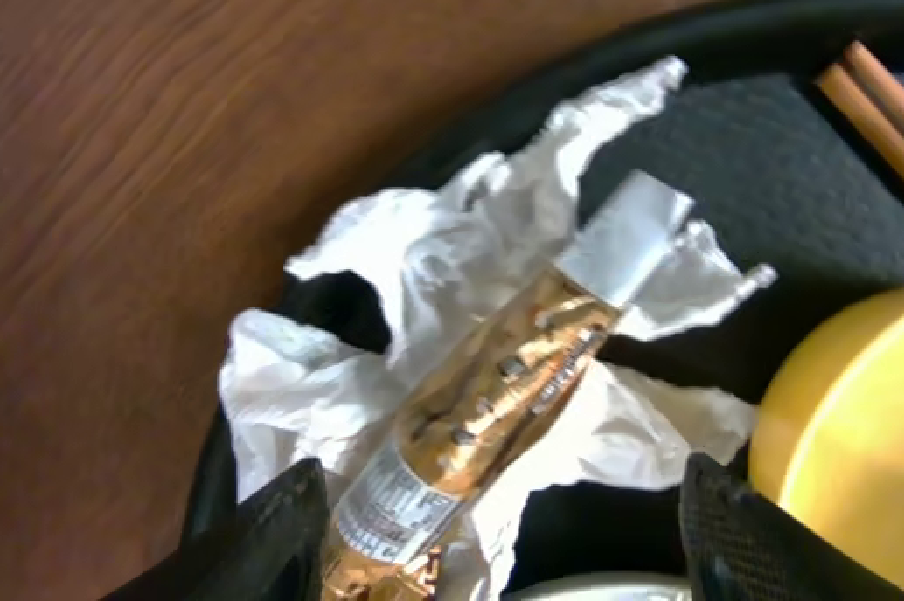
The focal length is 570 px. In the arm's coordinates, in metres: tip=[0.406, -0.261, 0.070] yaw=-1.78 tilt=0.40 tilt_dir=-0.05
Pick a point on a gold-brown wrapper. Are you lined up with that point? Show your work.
Gold-brown wrapper: at (507, 350)
Where the gripper would land: (513, 438)
Error right in the image ≈ -0.001 m
Error up in the image ≈ 0.020 m
Image right, in the arm's axes = (cos(yaw), sin(yaw)) = (cos(-1.78), sin(-1.78)) = (-0.208, -0.978)
Image up, in the arm's axes = (-sin(yaw), cos(yaw)) = (0.978, -0.208)
Move = error right * image right + error up * image up = -0.001 * (-0.208, -0.978) + 0.020 * (0.978, -0.208) = (0.020, -0.003) m
Target = tip + move = (0.406, -0.261) + (0.020, -0.003) = (0.426, -0.264) m
Distance to move = sqrt(0.020^2 + (-0.003)^2) = 0.02022 m
Lined up (within 0.02 m)? 0.02022 >= 0.02, so no
